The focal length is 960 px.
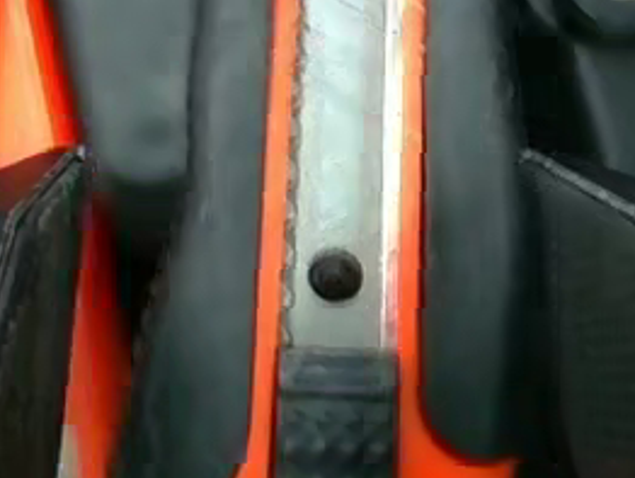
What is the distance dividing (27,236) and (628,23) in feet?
0.226

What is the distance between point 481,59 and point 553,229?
0.019 metres

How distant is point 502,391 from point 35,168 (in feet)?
0.171

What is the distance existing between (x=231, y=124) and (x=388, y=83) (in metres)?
0.017

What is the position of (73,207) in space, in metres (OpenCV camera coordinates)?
(-0.026, -0.003, 0.099)

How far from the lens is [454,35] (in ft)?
0.334

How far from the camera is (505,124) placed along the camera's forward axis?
0.101 meters

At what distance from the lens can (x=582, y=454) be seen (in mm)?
94

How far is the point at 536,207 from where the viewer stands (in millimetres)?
102

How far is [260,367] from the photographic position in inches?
3.69

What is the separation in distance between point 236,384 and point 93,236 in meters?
0.030

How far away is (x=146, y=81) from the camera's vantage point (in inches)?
4.13

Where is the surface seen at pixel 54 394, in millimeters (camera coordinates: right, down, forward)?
(-25, 15, 93)

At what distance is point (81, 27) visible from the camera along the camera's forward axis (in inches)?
4.15

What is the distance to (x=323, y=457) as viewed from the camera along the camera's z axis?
9.3cm

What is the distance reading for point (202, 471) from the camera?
0.300 ft

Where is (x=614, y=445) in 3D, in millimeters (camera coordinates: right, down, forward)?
(25, 18, 87)
